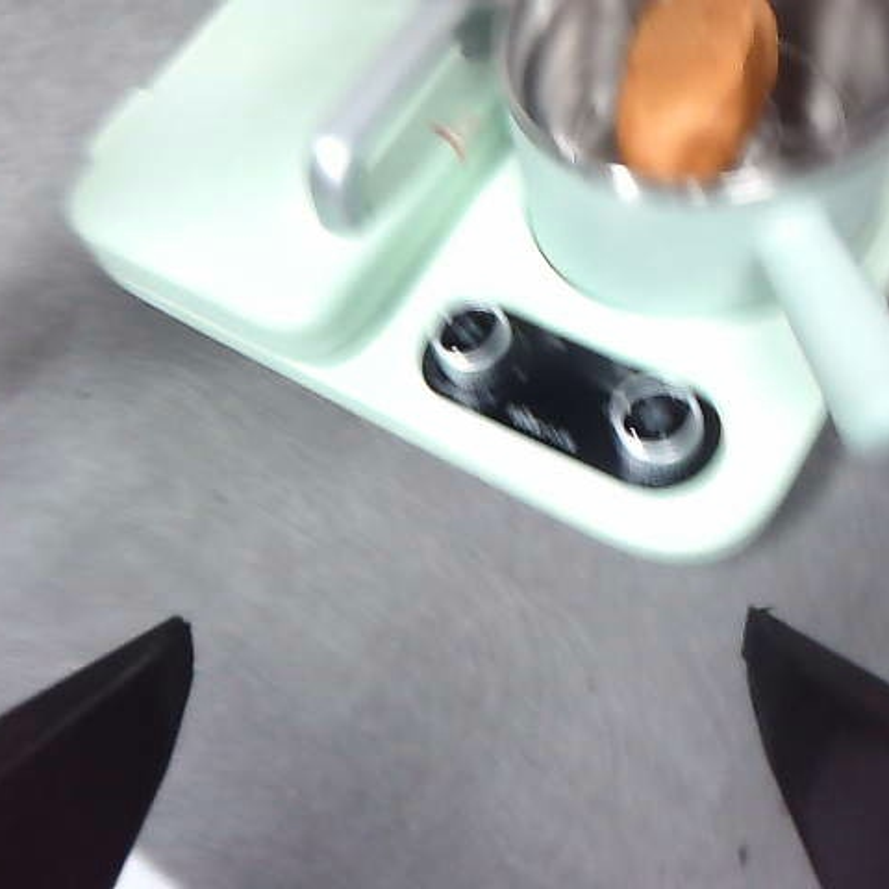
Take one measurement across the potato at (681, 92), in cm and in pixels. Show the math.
Real span ≈ 5.6 cm
Endpoints: (619, 92), (769, 92)
Apparent span = 769 - 619 = 150 px
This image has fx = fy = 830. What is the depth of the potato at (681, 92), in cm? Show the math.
Distance from the camera = focal length * real span / apparent span = 830 * 5.6 / 150 = 31.0 cm
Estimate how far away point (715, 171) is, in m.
0.311
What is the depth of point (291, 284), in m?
0.356
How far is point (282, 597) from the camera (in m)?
0.390
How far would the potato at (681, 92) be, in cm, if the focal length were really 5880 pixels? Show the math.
Distance from the camera = focal length * real span / apparent span = 5880 * 5.6 / 150 = 219.5 cm
